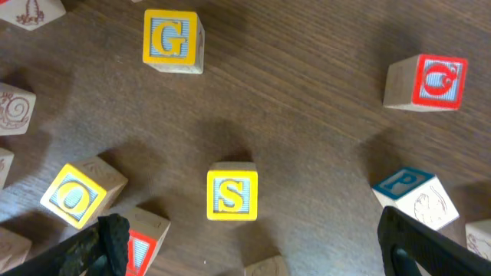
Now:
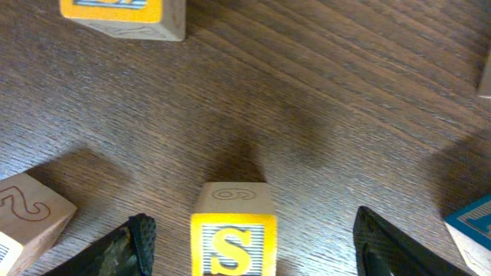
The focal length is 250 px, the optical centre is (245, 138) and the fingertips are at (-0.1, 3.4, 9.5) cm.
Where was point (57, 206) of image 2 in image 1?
[117, 177]
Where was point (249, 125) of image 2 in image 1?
[242, 125]
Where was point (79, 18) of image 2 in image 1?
[150, 63]
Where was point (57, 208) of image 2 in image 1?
[118, 178]
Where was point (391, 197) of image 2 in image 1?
[336, 173]
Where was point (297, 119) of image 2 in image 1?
[272, 122]
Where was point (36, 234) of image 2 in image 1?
[111, 188]
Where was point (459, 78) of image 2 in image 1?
[370, 96]
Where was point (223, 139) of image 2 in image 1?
[226, 134]
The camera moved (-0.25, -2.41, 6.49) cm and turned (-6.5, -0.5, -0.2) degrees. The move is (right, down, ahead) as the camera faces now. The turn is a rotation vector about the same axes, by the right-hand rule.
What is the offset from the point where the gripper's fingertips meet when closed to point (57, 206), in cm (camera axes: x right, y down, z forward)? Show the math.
Same point in image 1: (117, 177)
Lens distortion: small
Without the rotation = (117, 177) rotated by (6.5, 0.5, 0.2) degrees = (121, 148)
Parallax in x = 121 - 57 = 64 px
Pixels from centre = 121 - 245 = -124 px
Depth = (focal length * move right - pixels from centre * move ahead) / parallax = (250 * (-0.25) - (-124) * 6.49) / 64 = (-62.5 - (-804.76)) / 64 = 742.26 / 64 = 11.6 cm
Right of the camera ≈ -8.9 cm
Down from the camera ≈ 3.2 cm
Offset = (right, down, depth) - fingertips = (-8.9, 3.2, 11.6) - (-0.1, 3.4, 9.5) = (-8.8, -0.2, 2.1) cm
Is that point where the fingertips would close? no
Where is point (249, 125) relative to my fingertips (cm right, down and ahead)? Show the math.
Same point in image 1: (242, 125)
Lens distortion: small
Without the rotation = (242, 125) rotated by (6.5, 0.5, 0.2) degrees = (244, 96)
Parallax in y = 96 - 125 = -29 px
Pixels from centre = 96 - 138 = -42 px
Depth = (focal length * move down - pixels from centre * move ahead) / parallax = (250 * (-2.41) - (-42) * 6.49) / (-29) = (-602.5 - (-272.58)) / (-29) = -329.92 / (-29) = 11.4 cm
Right of the camera = (x - centre x) * depth / focal length = (249 - 245) * 11.4 / 250 = 0.2 cm
Down from the camera = (y - centre y) * depth / focal length = (125 - 138) * 11.4 / 250 = -0.6 cm
Offset = (right, down, depth) - fingertips = (0.2, -0.6, 11.4) - (-0.1, 3.4, 9.5) = (0.3, -4.0, 1.9) cm
Is that point where the fingertips would close? no
